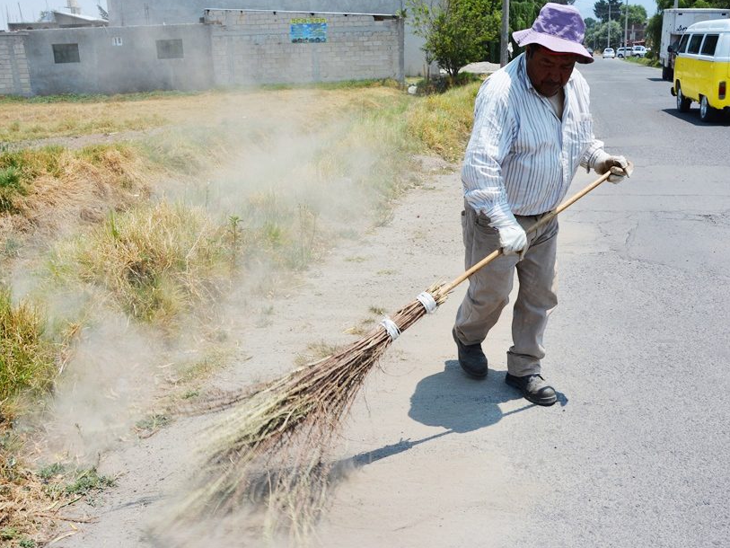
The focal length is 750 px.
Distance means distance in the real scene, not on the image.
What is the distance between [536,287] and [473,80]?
85.5 ft

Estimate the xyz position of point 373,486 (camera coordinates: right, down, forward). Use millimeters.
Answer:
(35, 903, 3170)

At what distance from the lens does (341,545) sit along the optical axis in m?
2.80

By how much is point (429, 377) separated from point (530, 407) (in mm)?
614

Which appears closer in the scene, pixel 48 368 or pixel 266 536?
pixel 266 536

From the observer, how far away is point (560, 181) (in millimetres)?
3537

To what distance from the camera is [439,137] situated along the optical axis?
12.1 metres

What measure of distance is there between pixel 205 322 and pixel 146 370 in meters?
0.72

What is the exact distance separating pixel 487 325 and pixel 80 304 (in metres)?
2.40

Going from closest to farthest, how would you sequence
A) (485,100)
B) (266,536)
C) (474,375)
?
(266,536) → (485,100) → (474,375)

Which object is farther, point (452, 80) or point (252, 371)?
point (452, 80)

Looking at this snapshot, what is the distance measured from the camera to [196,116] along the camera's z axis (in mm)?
17616

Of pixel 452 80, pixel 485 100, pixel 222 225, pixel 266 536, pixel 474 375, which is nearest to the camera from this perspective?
pixel 266 536

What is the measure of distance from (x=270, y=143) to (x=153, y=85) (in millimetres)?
21554

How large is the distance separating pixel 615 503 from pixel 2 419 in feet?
8.97

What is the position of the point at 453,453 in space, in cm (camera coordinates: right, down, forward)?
(41, 82, 339)

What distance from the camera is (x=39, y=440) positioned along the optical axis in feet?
11.5

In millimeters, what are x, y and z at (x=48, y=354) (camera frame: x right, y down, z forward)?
(-1607, 410, 3862)

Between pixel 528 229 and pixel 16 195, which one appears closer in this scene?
pixel 528 229

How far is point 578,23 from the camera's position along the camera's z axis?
3.35m

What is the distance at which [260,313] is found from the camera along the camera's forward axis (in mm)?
5046

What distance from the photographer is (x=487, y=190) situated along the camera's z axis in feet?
10.8

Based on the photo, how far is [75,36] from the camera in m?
30.3
